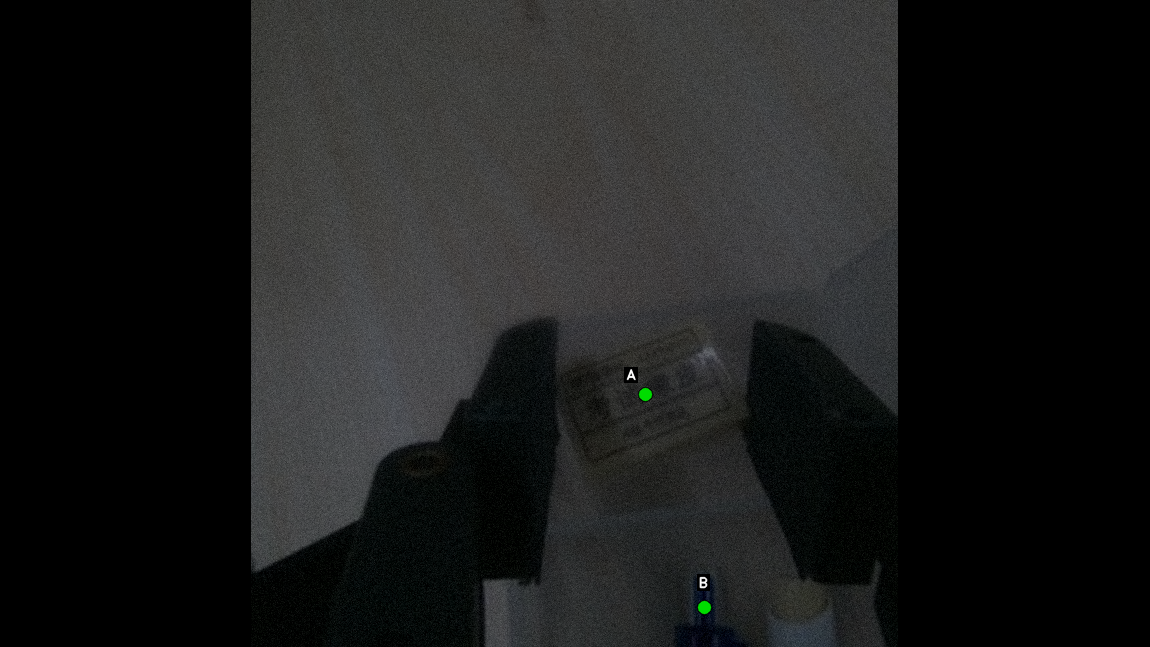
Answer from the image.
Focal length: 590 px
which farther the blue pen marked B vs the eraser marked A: blue pen
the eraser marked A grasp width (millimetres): 16
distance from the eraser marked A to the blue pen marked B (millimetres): 54
